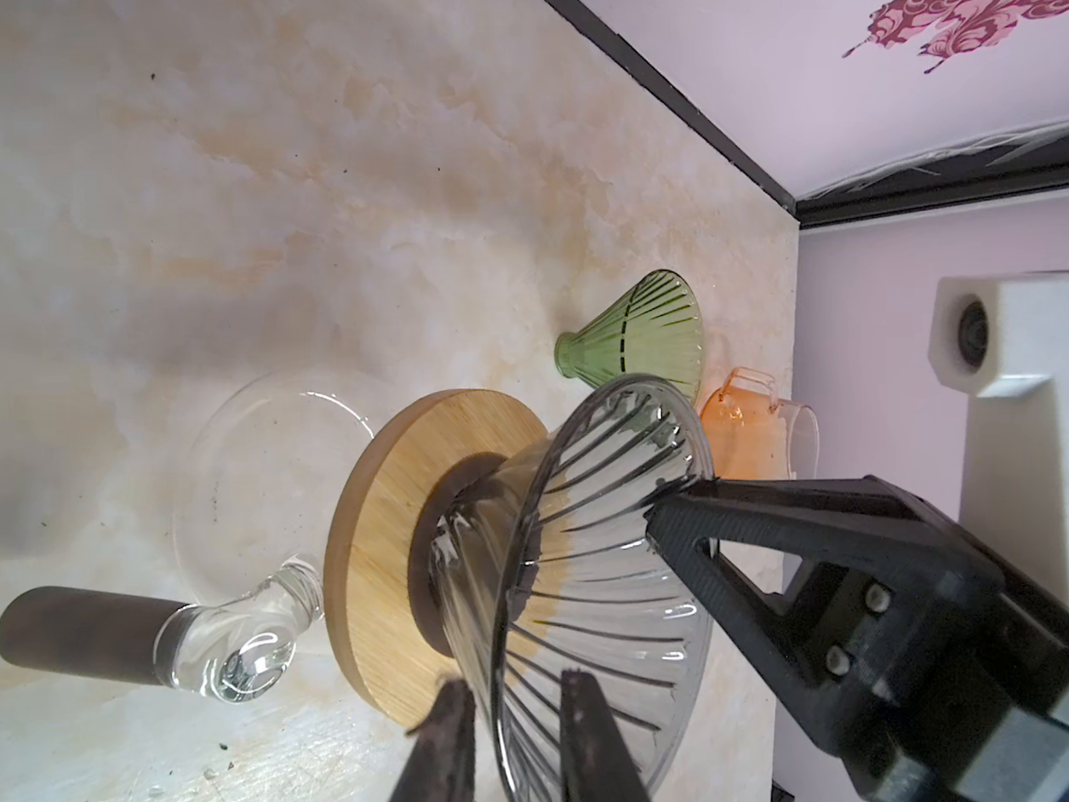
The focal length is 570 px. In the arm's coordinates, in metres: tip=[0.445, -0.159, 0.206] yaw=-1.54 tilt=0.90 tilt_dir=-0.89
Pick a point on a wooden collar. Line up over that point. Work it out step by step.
Wooden collar: at (395, 557)
Where the gripper would land: (273, 592)
Offset right in the picture ≈ 0.025 m
Offset up in the picture ≈ 0.009 m
Picture right, in the arm's axes = (cos(yaw), sin(yaw)) = (cos(-1.54), sin(-1.54)) = (0.031, -1.000)
Picture up, in the arm's axes = (-sin(yaw), cos(yaw)) = (1.000, 0.031)
Move = offset right · picture right + offset up · picture up = 0.025 · (0.031, -1.000) + 0.009 · (1.000, 0.031) = (0.010, -0.025) m
Goal = tip + move = (0.445, -0.159) + (0.010, -0.025) = (0.455, -0.184) m
Distance to move = √(0.010² + (-0.025)²) = 0.027 m
Already lined up (within 0.02 m)? 0.027 ≥ 0.02, so no
